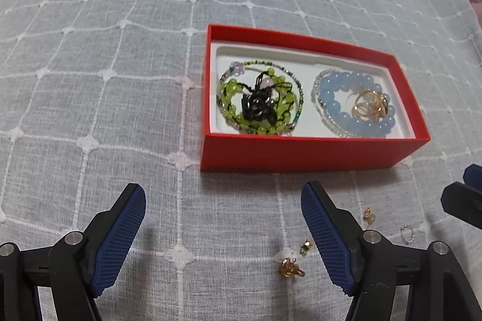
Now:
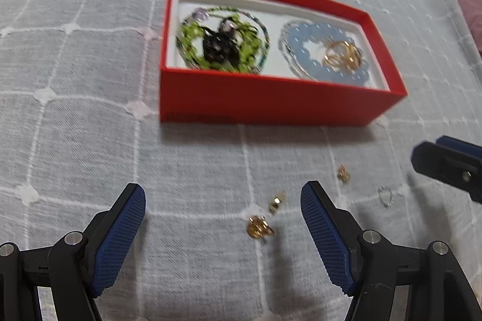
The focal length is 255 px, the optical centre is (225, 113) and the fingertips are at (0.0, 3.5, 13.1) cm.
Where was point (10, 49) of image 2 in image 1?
[48, 93]
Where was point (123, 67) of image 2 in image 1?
[163, 118]
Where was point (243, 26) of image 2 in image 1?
[279, 81]
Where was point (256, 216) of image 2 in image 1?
[288, 258]
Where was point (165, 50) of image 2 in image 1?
[208, 113]
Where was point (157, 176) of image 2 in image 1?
[199, 224]
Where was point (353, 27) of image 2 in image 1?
[381, 71]
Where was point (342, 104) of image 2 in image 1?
[369, 154]
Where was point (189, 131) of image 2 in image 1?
[228, 180]
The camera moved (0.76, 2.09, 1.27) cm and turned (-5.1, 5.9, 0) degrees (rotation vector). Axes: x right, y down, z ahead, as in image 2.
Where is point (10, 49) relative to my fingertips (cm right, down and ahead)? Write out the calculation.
In image 1: (48, 93)
Lens distortion: too large to triangulate
Estimated depth ≈ 15.9 cm
Right of the camera ≈ -18.9 cm
Down from the camera ≈ -5.6 cm
Offset = (right, down, depth) - fingertips = (-18.9, -5.6, 15.9) - (0.0, 3.5, 13.1) = (-18.9, -9.1, 2.8) cm
Would the fingertips close on that exact spot? no
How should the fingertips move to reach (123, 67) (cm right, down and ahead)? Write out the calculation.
In image 1: (163, 118)
Lens distortion: too large to triangulate
Estimated depth ≈ 17.8 cm
Right of the camera ≈ -7.7 cm
Down from the camera ≈ -3.4 cm
Offset = (right, down, depth) - fingertips = (-7.7, -3.4, 17.8) - (0.0, 3.5, 13.1) = (-7.7, -6.9, 4.7) cm
Would the fingertips close on that exact spot? no
